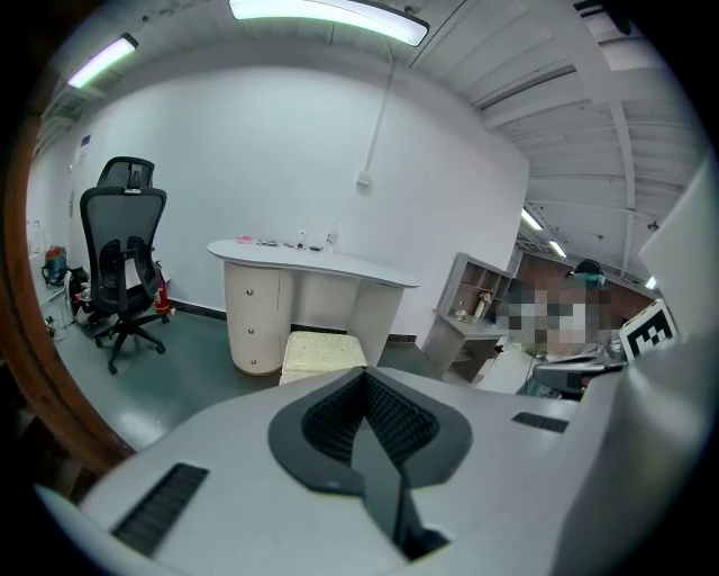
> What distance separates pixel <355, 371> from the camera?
10 cm.
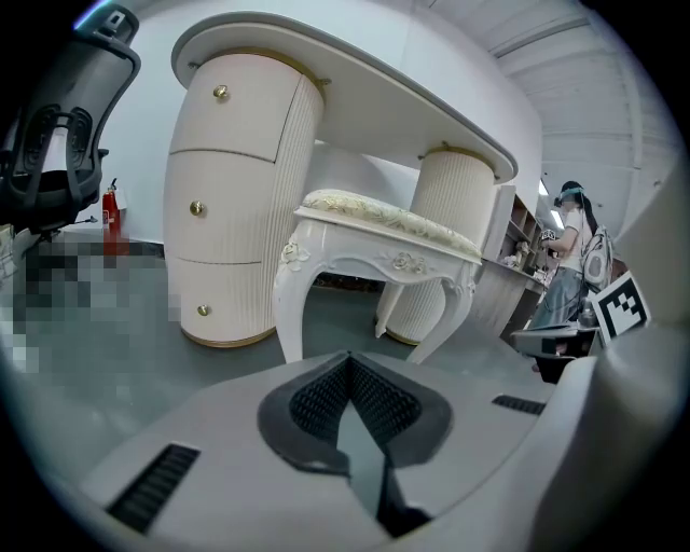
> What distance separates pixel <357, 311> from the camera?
76 cm.
